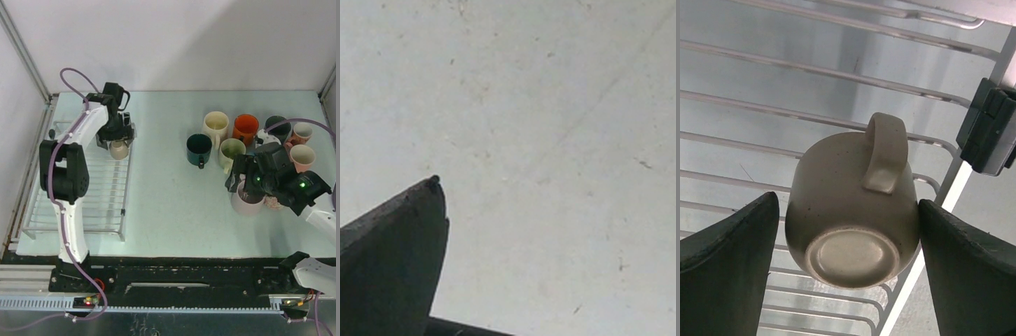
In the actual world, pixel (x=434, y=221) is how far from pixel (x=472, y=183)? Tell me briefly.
The distance from pixel (x=434, y=221) to pixel (x=472, y=183) is 229 mm.
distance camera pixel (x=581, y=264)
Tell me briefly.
The scene depth at pixel (x=581, y=264) is 354 mm.
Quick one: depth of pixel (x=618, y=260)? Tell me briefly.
The scene depth at pixel (x=618, y=260) is 342 mm.
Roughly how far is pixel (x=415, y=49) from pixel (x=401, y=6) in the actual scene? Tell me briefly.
Going straight from pixel (x=415, y=49) to pixel (x=401, y=6) covers 25 mm.
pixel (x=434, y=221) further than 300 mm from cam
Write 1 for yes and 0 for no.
0
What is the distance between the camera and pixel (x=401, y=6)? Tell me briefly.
The range from the camera to pixel (x=401, y=6) is 368 mm.
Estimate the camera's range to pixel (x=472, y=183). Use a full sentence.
From the viewpoint of this photo, pixel (x=472, y=183) is 374 mm away.
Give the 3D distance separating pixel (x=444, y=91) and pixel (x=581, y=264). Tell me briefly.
Pixel (x=444, y=91) and pixel (x=581, y=264) sit about 125 mm from each other.
